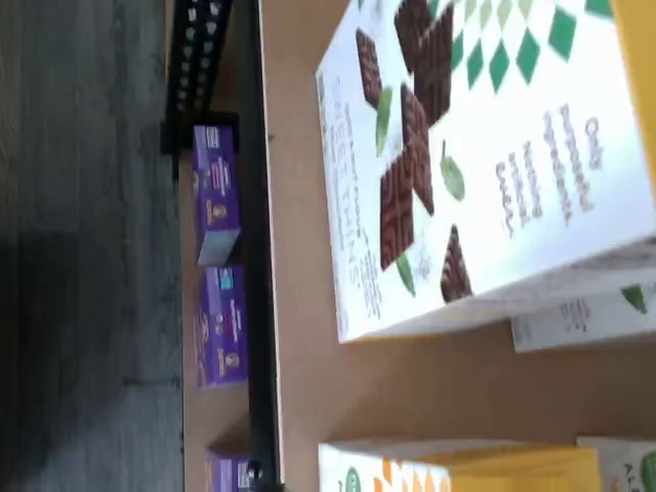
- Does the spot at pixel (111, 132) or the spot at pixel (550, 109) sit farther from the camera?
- The spot at pixel (111, 132)
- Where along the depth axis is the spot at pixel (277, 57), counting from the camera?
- 321 millimetres
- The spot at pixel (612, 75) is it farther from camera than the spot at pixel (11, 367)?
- No
